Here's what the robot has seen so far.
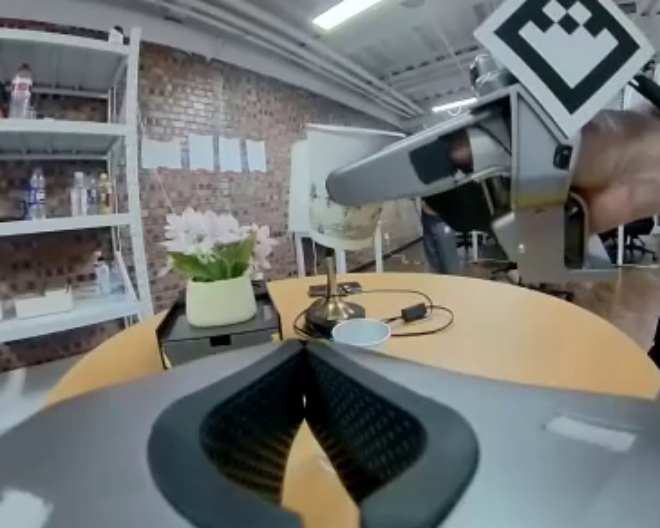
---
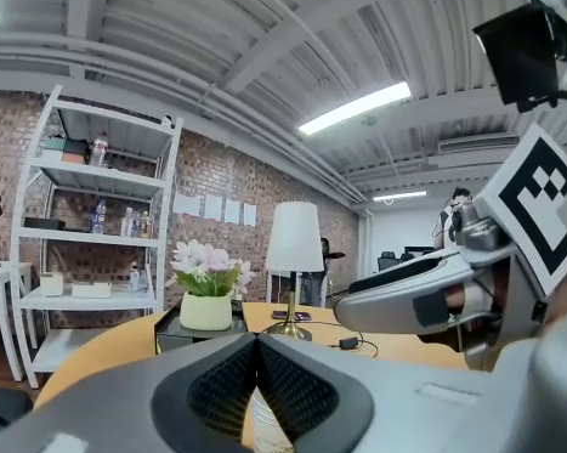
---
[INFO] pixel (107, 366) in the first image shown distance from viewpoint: 0.39 meters
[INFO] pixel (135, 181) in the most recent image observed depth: 0.93 meters
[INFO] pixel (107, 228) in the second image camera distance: 1.15 meters
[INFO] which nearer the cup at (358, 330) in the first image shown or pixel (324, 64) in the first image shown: the cup at (358, 330) in the first image shown
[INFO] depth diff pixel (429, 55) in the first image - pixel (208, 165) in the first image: 1.06 meters
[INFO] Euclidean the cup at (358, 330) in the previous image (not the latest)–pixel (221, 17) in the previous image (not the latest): 2.28 meters
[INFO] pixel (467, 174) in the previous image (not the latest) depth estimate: 0.13 meters
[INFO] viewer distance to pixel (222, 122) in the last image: 2.15 meters
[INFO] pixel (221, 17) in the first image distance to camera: 1.38 meters
